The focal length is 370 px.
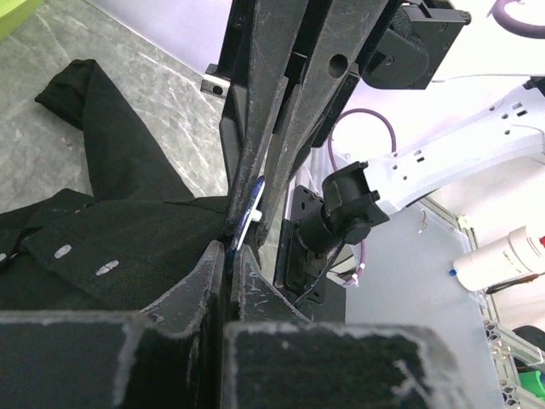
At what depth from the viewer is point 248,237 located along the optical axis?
0.152 m

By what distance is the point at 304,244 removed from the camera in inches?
21.56

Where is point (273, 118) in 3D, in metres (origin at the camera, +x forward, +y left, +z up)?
(0.153, 0.000, 0.035)

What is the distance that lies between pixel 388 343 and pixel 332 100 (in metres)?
0.166

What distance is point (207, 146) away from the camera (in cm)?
56.3

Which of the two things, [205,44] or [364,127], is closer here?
[205,44]

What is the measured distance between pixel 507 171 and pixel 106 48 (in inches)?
34.20

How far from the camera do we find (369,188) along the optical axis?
465 mm

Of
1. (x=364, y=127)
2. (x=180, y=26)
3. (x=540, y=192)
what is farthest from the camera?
(x=540, y=192)

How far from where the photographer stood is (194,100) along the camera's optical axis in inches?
23.66

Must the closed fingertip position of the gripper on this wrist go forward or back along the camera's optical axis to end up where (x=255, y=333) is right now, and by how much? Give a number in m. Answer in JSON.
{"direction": "back", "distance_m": 0.115}

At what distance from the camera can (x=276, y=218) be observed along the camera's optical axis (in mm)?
571

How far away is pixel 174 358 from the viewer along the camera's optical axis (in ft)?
0.142

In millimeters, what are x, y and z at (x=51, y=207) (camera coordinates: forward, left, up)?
(356, 224, -3)

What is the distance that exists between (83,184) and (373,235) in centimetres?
50.9

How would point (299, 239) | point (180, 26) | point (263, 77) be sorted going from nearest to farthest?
point (263, 77), point (299, 239), point (180, 26)

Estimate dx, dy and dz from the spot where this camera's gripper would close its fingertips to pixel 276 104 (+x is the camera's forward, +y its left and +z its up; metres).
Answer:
(0.004, -0.017, 0.060)

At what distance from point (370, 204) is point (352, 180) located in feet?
0.146

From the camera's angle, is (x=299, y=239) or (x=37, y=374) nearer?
(x=37, y=374)

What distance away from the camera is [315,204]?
62.9 centimetres

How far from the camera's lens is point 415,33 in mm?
247

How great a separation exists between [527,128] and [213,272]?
40.6 cm

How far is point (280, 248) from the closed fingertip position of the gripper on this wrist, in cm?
39.3

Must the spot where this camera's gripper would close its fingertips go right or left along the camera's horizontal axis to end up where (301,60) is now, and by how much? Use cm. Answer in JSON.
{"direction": "right", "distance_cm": 2.8}

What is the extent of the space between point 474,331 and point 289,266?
1.522 ft

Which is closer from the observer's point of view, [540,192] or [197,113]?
[197,113]

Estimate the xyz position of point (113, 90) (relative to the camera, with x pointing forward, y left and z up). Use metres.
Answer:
(0.468, 0.209, 0.149)
